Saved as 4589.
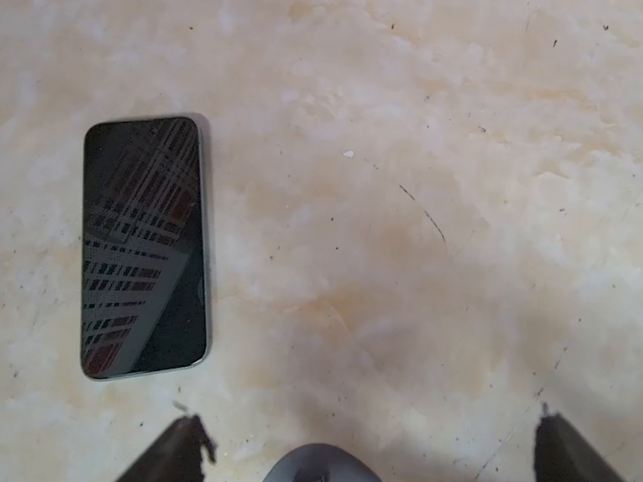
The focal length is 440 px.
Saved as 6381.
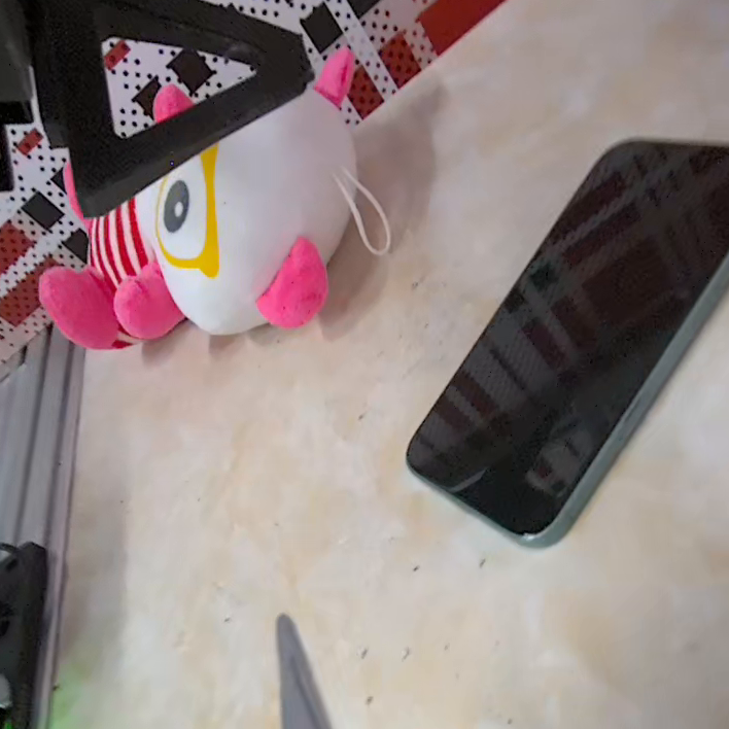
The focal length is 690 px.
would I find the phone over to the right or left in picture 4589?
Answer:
left
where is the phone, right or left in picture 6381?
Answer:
right
